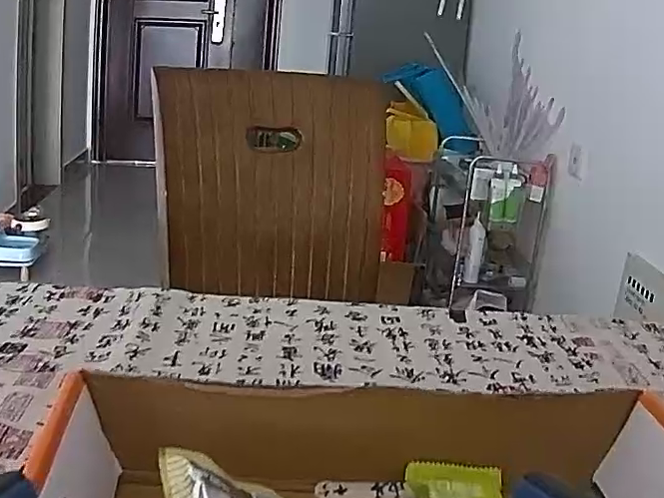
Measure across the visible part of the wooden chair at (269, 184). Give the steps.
Physical size ≈ 37.2 cm
Edges: (157, 179), (381, 189)
Apparent size = √((381 - 157)² + (189 - 179)²) = 224 px
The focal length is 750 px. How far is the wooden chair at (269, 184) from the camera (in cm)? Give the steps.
Depth = focal length · physical size / apparent size = 750 · 37.2 / 224 = 124.6 cm
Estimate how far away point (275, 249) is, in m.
1.216
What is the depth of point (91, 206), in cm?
365.2
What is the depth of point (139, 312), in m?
0.625
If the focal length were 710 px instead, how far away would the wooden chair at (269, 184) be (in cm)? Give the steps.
Depth = focal length · physical size / apparent size = 710 · 37.2 / 224 = 117.9 cm
